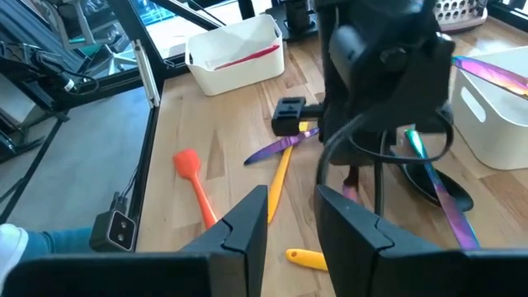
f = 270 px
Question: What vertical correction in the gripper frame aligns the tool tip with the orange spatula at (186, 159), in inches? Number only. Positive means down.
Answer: 4.6

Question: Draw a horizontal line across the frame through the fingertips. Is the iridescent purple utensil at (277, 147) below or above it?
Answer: Above

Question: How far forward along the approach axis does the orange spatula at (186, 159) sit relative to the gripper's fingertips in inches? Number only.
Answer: 12.3

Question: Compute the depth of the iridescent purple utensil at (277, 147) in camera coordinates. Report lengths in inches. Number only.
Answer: 16.5

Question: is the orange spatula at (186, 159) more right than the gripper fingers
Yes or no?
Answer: No

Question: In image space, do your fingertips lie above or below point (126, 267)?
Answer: Above

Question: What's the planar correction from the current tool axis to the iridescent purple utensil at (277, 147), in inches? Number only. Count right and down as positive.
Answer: [0.1, 3.5]

